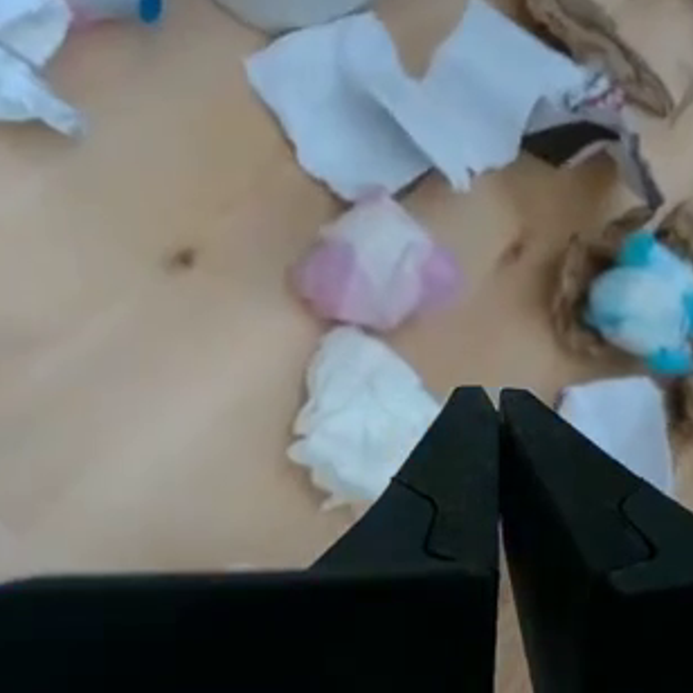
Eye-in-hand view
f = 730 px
**In the robot's view, is the small pink wad at pixel 376,273 narrower than 20 mm?**
no

**Which 3D move takes the small pink wad at pixel 376,273 to the white crumpled tissue at pixel 365,417, stated as camera left/right, up/down and forward/back distances? In millimetres, please. Positive means right and down and forward.**
-3, 50, -12

